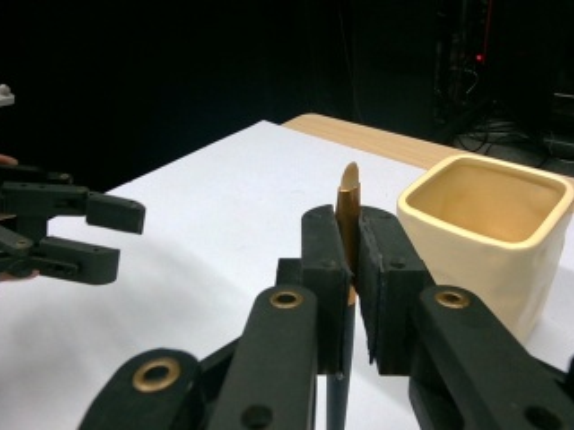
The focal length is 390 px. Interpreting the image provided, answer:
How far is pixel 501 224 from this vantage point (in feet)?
0.870

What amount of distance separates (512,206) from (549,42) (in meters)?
1.694

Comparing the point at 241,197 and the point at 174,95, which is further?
the point at 174,95

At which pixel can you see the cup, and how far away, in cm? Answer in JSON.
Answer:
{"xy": [487, 242], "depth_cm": 18.9}

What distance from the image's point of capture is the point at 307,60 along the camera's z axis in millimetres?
1587

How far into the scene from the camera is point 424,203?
254 millimetres

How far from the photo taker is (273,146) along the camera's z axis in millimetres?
591

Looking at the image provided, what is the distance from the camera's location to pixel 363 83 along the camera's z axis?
5.261ft

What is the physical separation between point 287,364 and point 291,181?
0.442 meters

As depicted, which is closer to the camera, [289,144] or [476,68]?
[289,144]

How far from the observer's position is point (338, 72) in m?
1.595

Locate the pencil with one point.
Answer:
(347,208)

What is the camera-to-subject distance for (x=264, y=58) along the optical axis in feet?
4.916

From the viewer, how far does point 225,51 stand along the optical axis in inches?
53.59

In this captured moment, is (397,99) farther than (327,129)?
Yes

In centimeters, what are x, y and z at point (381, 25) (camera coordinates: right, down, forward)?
(36.2, -72.7, 147.0)

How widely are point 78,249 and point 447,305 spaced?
0.716 ft

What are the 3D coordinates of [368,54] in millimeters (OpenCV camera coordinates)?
(327, -642, 1537)

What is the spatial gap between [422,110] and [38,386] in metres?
1.629
